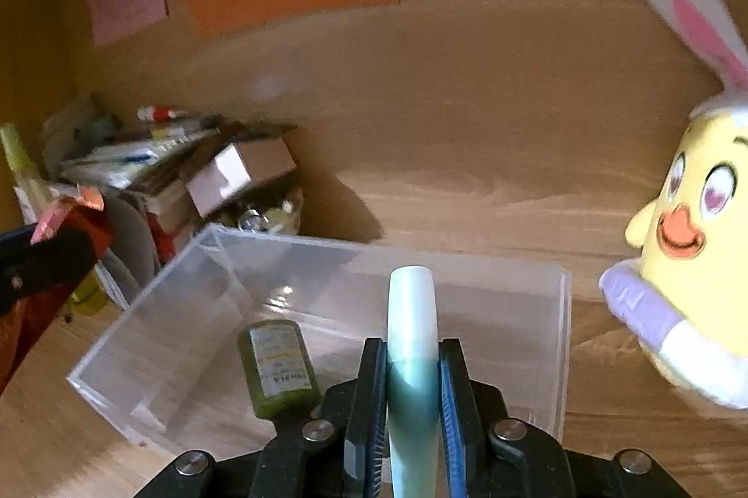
If the photo is flipped horizontally, on which side of the dark green bottle at 280,378 would the pale teal tube appear: left or right?

left

A cursor meant for the pale teal tube was placed on the dark green bottle at 280,378 by mistake. Which direction, as seen in this photo, corrects it: right or left?

right

Scanning this photo from bottom to top, which do you reach first, the small white cap at 412,292 or the pale teal tube?

the pale teal tube

Suppose the photo is turned upside down. Does the pale teal tube end up nearer the bottom than the small white cap at 412,292?

no

